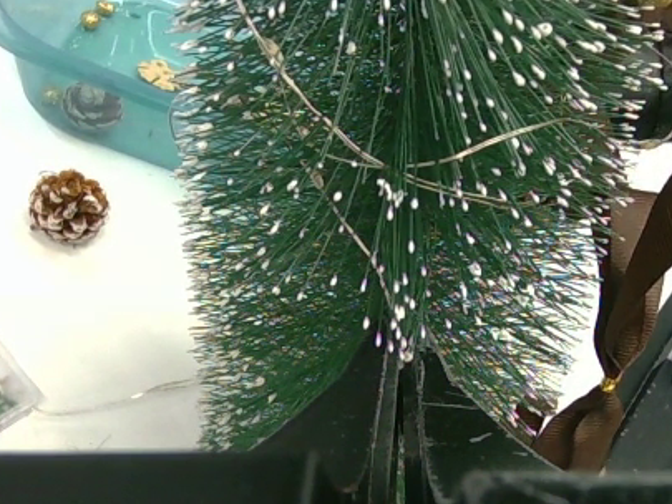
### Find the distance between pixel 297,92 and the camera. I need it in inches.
I'd say 4.9 in.

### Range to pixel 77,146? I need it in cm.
The camera is 45.9 cm from pixel 77,146.

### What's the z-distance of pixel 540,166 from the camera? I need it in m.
Pixel 540,166 sits about 0.127 m away.

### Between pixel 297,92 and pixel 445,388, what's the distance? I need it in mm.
Close to 62 mm.

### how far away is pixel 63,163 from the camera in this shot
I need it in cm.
Maybe 44.6 cm.

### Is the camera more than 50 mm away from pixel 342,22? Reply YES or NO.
YES

